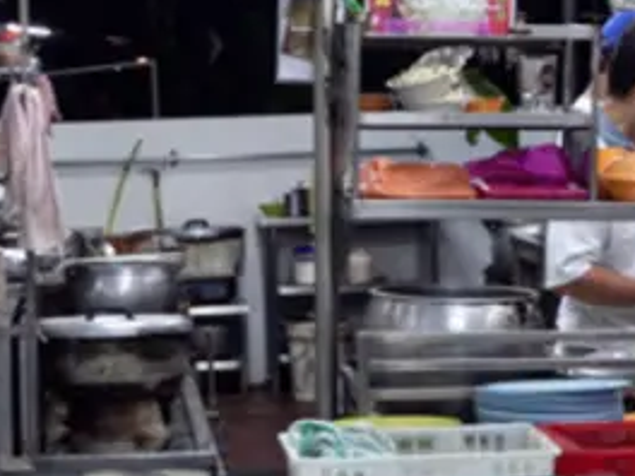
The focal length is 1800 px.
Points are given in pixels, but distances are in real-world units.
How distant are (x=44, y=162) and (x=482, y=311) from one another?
3.88m

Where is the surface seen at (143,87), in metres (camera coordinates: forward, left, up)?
(11.61, 1.13, 0.97)

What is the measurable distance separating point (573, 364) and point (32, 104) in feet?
14.5

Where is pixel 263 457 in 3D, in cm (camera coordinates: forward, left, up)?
(838, 25, -102)

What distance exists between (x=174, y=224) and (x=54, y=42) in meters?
1.72

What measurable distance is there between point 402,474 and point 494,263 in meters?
6.05

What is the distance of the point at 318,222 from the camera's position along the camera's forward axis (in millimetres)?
4587

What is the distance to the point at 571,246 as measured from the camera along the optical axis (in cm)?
448

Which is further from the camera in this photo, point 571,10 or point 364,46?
point 571,10

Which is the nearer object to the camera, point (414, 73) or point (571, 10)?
point (414, 73)

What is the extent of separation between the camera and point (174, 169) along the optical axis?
10.4m

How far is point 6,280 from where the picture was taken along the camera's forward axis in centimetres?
615

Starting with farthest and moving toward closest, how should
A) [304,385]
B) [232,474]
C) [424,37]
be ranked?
1. [304,385]
2. [232,474]
3. [424,37]

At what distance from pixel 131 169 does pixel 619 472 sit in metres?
7.15

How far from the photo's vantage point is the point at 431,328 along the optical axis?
445cm

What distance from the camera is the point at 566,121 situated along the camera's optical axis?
14.1 ft

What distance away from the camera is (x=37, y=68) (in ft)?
28.1

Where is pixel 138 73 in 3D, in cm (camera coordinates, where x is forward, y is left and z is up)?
(1153, 115, 106)

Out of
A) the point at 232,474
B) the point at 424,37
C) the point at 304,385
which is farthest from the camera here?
the point at 304,385

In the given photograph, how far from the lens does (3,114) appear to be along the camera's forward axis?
8228 millimetres

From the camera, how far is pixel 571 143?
4.64 meters

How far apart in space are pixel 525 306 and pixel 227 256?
5.52m

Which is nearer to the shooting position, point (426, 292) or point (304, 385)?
point (426, 292)
